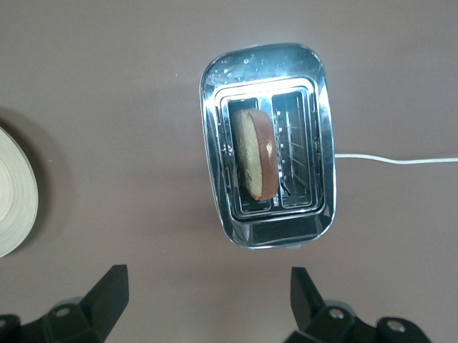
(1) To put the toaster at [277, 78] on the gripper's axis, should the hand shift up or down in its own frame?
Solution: up
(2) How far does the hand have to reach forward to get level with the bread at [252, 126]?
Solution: 0.141 m
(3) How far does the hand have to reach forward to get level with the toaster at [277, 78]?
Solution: 0.172 m
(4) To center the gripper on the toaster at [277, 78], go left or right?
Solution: right
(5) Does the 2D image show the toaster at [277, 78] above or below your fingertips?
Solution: above
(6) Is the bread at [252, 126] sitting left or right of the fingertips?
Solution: right
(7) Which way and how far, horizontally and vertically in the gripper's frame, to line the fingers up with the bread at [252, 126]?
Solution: 0.035 m to the right / 0.093 m up
